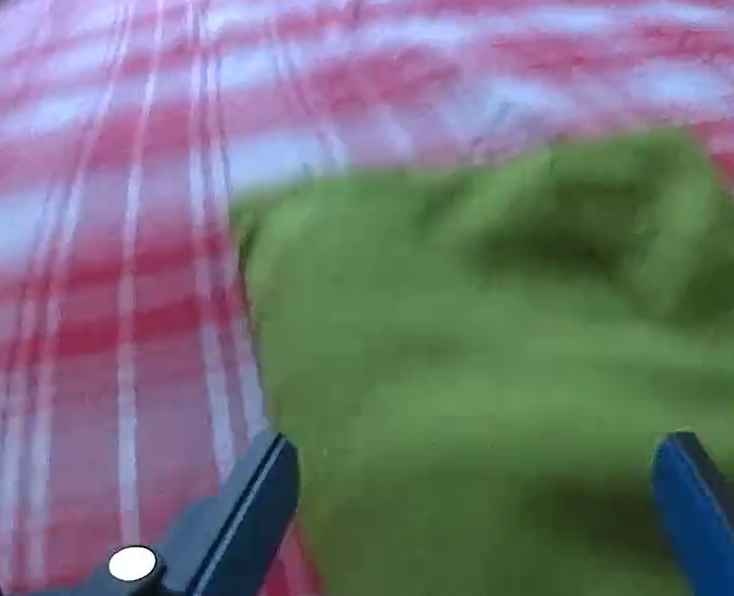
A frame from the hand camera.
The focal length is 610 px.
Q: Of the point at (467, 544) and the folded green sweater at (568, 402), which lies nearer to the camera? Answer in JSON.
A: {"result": "point at (467, 544)"}
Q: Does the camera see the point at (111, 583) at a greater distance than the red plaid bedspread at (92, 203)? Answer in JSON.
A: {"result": false}
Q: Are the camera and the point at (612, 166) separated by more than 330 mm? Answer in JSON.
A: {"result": false}
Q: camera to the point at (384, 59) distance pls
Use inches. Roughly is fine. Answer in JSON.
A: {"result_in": 18}
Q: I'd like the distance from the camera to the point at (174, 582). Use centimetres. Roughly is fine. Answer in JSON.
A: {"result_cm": 7}
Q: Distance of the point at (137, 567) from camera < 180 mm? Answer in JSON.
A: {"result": true}
